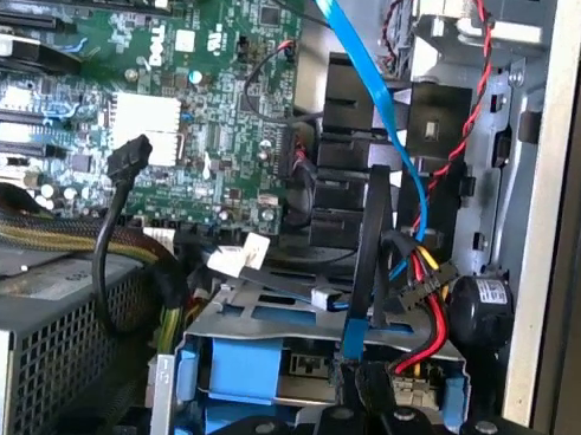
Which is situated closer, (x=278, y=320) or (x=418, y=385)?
(x=418, y=385)

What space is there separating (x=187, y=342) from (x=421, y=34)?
0.152 m

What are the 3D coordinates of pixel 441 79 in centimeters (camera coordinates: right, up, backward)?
(7.5, 6.9, -22.4)

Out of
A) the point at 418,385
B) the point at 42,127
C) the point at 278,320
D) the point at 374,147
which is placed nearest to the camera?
the point at 418,385

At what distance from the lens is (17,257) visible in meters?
0.275

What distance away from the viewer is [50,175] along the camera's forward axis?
31.8 cm

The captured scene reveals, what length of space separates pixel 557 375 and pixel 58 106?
1.051ft

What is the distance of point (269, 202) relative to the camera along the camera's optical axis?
0.313m

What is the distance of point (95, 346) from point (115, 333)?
0.039 ft

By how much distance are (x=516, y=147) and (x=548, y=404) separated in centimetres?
10.4

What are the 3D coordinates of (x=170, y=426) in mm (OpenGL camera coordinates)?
(-46, -82, -187)

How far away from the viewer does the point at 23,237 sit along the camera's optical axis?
9.37 inches

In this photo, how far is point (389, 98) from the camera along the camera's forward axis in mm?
186

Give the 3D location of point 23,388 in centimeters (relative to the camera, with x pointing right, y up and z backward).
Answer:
(-10.3, -6.6, -18.8)

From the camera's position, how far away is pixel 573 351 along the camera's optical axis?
0.162m

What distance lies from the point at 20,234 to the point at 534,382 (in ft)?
0.784

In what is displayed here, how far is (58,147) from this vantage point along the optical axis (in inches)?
12.47

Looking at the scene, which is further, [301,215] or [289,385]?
[301,215]

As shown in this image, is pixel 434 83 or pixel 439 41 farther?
pixel 434 83

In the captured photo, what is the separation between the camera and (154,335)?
298mm

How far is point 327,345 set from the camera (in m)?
0.191

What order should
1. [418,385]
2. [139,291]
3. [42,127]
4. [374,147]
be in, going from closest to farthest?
[418,385], [374,147], [139,291], [42,127]

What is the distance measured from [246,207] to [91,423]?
0.153 m
